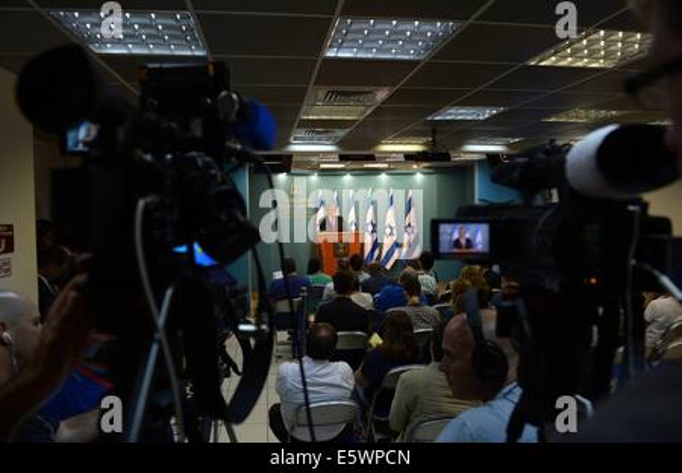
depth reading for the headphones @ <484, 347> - 1.31 metres
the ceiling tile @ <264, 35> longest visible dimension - 0.56 metres
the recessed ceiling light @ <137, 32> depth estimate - 2.83 metres
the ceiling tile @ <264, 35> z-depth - 2.79 metres
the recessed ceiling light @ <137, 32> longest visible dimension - 0.72 metres
